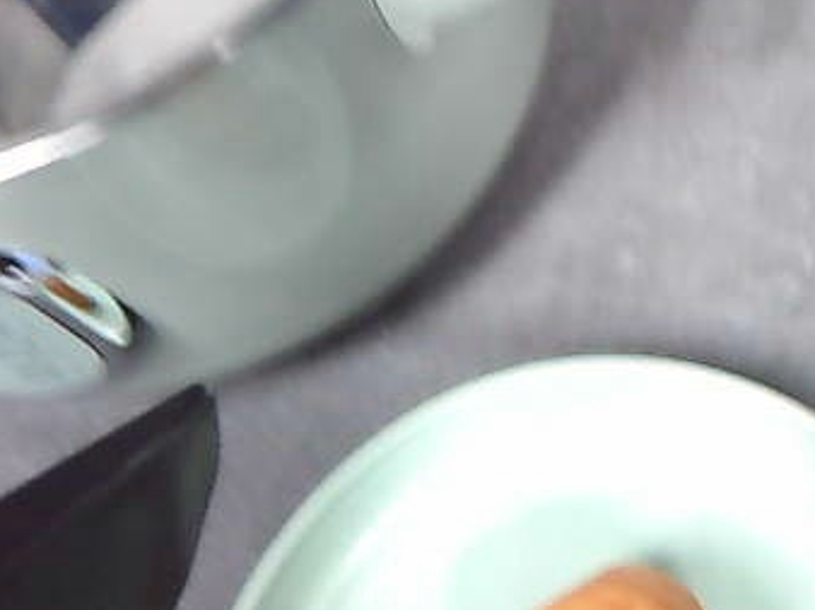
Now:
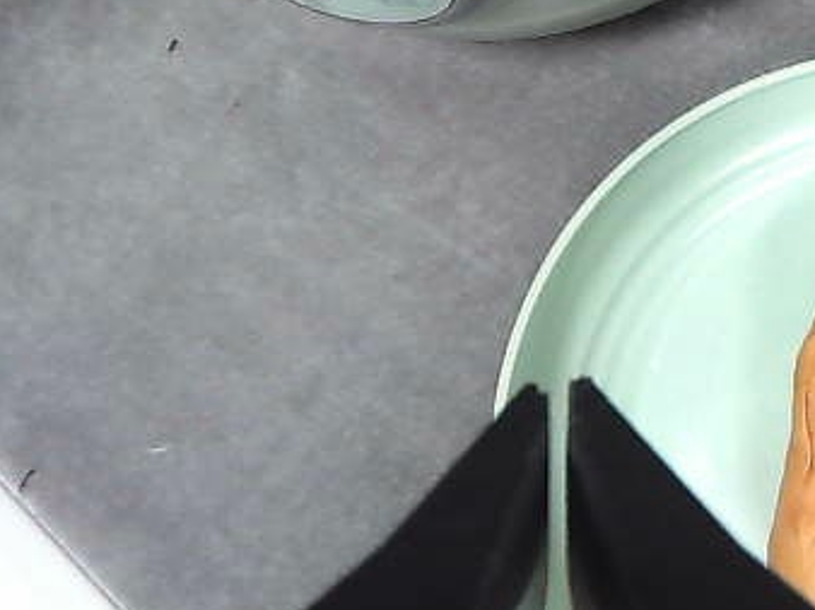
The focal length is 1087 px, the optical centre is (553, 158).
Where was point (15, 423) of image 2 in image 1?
out of view
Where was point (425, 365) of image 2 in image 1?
out of view
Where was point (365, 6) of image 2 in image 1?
[5, 382]
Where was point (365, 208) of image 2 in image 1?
hidden
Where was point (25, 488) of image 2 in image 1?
out of view
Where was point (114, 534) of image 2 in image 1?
out of view
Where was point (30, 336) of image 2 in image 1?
out of view
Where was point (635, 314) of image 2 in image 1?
out of view
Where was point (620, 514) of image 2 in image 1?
on the gripper
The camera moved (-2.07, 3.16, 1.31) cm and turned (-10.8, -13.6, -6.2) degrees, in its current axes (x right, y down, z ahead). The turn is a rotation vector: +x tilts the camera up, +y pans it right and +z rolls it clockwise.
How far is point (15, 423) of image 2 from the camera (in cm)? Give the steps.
In image 1: out of view, so can't triangulate
Estimated depth ≈ 36.8 cm
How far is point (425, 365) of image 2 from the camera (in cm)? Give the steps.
In image 1: out of view, so can't triangulate
Estimated depth ≈ 32.3 cm
